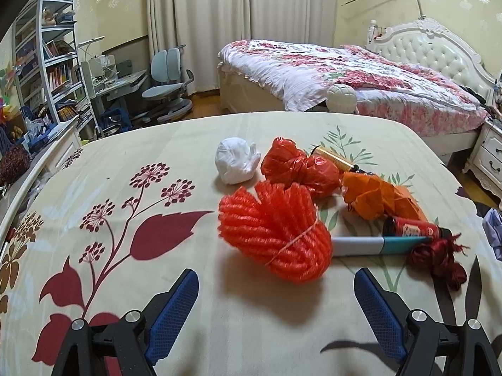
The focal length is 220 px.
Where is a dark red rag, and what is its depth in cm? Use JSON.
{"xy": [439, 261], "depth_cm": 13.4}
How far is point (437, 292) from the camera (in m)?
0.14
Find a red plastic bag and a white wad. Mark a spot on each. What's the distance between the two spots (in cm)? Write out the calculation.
Red plastic bag: at (297, 166), depth ≈ 19.4 cm
White wad: at (235, 159), depth ≈ 20.3 cm
Gap across the image ≈ 5.9 cm
Depth gap = 20.3 - 19.4 = 0.9 cm
Total distance = √(gap across the image² + depth gap²) = √(5.9² + 0.9²) = 6.0 cm
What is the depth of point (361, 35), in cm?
213.1
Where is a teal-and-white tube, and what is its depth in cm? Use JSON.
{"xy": [375, 245], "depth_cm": 15.0}
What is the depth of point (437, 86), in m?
1.00
